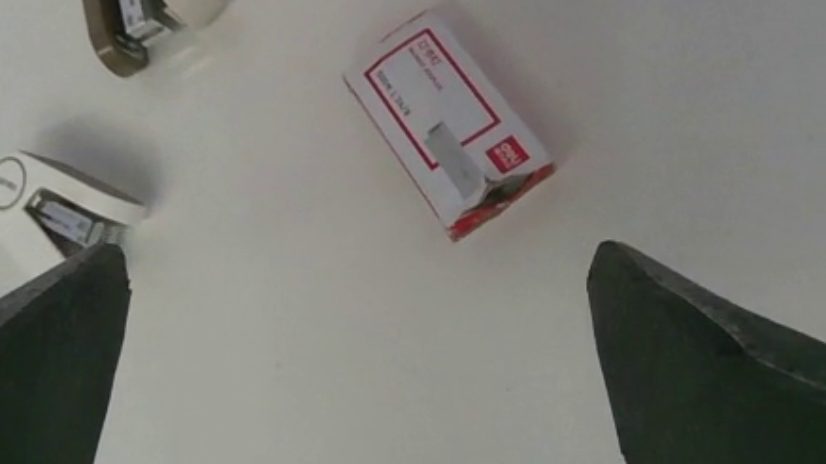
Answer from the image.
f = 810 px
In the approach direction, what's the distance between the fingertips and the staples located at (444, 149)? I need it in centimeters. Tell me briefly.
Answer: Around 8.1 centimeters to go.
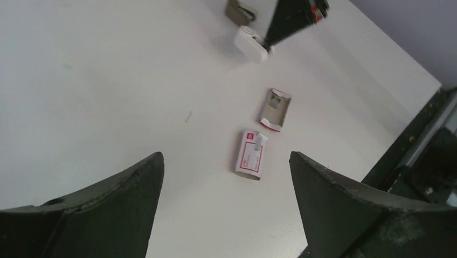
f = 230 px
In the approach direction, what's the distance between the fingertips and the stapler located at (250, 44)? I need it in centimeters. Tell me briefly.
Answer: Around 25.6 centimeters to go.
